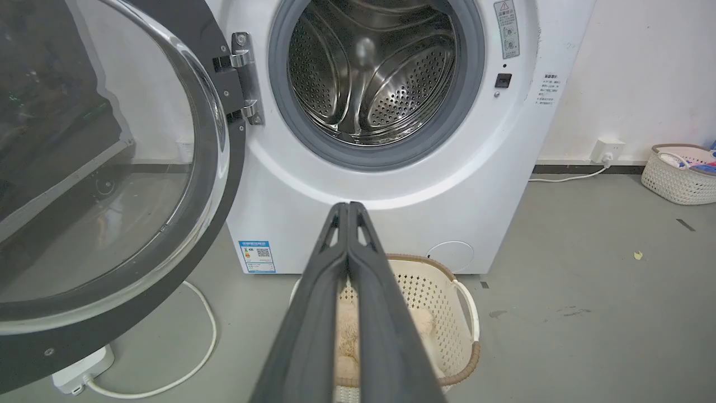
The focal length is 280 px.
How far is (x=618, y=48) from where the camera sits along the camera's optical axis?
86.4 centimetres

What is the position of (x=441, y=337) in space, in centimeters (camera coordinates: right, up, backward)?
(16.9, -28.1, -53.8)

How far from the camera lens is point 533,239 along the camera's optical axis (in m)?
0.83

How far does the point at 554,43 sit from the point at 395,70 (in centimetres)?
44.7

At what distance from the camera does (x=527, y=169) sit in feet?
1.67

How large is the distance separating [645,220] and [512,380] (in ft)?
2.73

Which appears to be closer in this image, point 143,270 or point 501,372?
point 143,270

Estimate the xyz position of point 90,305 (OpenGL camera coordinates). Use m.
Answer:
(-0.235, -0.098, -0.232)

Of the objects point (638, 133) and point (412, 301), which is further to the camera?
point (638, 133)

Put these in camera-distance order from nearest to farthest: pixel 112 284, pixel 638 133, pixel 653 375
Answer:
pixel 112 284, pixel 653 375, pixel 638 133

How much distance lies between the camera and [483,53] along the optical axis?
412 mm

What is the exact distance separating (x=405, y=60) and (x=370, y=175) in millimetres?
417

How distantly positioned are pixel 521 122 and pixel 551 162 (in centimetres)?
83.7

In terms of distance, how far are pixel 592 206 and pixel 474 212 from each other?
0.72 meters

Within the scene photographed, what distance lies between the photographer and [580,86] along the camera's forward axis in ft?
3.08

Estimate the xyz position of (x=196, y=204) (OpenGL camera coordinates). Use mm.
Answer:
(-210, -11, -361)

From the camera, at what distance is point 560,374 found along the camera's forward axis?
20.42 inches

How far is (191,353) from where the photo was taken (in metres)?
0.55

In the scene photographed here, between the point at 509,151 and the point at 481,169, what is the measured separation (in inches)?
2.21

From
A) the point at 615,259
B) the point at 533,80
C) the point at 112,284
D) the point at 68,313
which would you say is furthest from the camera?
the point at 615,259

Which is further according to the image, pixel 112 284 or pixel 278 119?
pixel 278 119

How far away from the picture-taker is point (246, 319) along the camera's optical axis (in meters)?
0.61

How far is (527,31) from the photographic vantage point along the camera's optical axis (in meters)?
0.39
